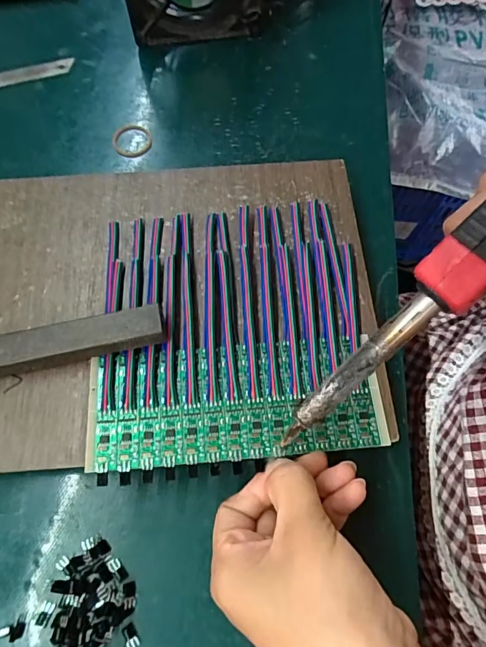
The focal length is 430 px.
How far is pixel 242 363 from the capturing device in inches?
9.98

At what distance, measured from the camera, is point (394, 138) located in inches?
29.26

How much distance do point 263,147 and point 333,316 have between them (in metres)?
0.174

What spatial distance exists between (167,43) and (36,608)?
447mm

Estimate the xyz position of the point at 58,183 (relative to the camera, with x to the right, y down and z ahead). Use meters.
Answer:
(-0.131, -0.100, 0.304)

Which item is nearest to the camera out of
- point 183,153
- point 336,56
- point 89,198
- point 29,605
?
point 29,605

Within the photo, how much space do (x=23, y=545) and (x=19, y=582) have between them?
0.060 feet

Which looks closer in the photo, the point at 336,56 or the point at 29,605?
the point at 29,605

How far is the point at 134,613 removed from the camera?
9.19 inches

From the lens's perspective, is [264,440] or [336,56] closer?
[264,440]

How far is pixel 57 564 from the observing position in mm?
243

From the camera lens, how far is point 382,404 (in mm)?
243

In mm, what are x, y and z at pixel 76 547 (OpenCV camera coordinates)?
(-95, 129, 246)

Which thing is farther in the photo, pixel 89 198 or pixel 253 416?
pixel 89 198

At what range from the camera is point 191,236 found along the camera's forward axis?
11.35 inches

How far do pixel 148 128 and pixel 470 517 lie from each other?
1.213 ft

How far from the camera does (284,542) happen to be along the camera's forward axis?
186 mm

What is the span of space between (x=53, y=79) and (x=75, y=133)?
0.221 feet

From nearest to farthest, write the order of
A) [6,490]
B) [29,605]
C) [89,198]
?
[29,605]
[6,490]
[89,198]

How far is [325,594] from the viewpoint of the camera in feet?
0.542

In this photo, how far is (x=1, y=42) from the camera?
40.8 cm

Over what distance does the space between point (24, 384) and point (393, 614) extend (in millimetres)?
219

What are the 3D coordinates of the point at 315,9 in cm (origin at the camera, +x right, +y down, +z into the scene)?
(7.2, -31.1, 42.4)
